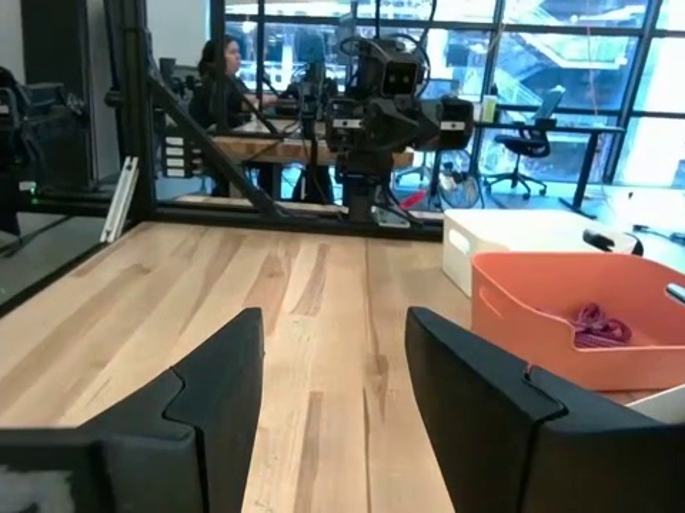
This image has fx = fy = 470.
Tell the distance of the fingers tips to the orange bin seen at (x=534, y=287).
Looks like 44.4 cm.
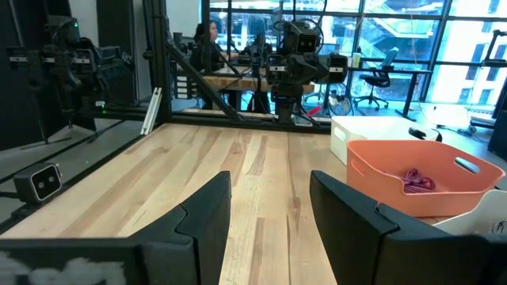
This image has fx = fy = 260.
Tell the distance of the fingers tips to the orange bin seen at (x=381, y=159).
Looks like 44.4 cm.
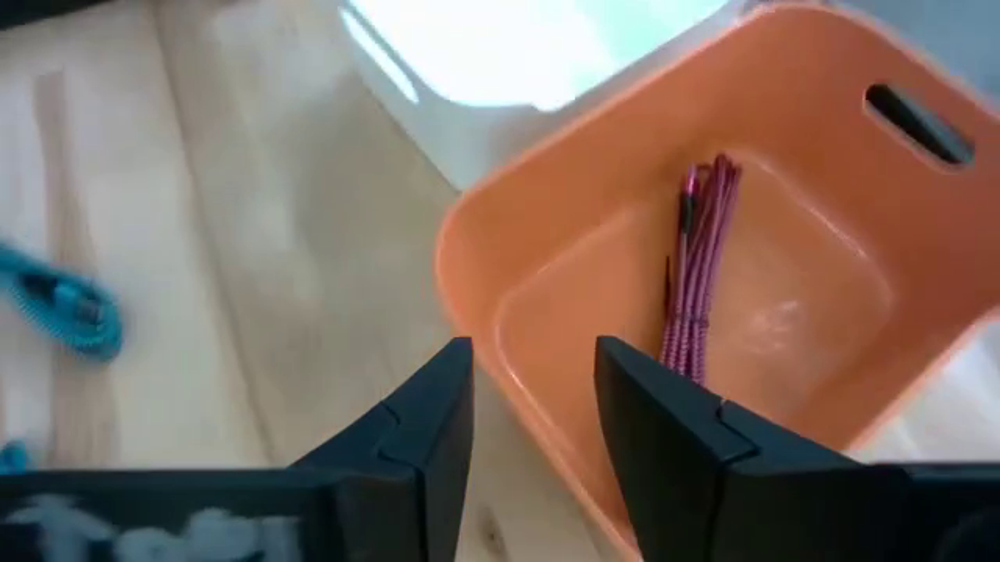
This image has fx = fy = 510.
Tell the distance of the fingers tips to the orange bin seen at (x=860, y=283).
Looks like 20.5 cm.
